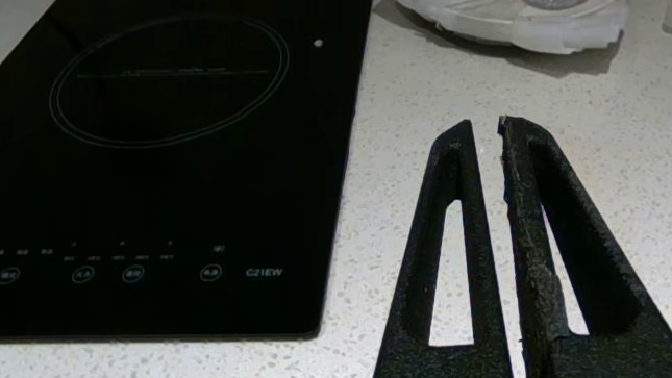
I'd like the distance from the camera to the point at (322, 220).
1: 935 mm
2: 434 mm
2
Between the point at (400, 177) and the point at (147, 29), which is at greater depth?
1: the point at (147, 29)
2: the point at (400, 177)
1
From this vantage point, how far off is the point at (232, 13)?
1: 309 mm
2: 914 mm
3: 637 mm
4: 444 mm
3
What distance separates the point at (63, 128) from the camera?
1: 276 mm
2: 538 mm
2
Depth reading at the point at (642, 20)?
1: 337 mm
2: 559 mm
2
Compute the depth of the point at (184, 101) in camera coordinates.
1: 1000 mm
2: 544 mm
2
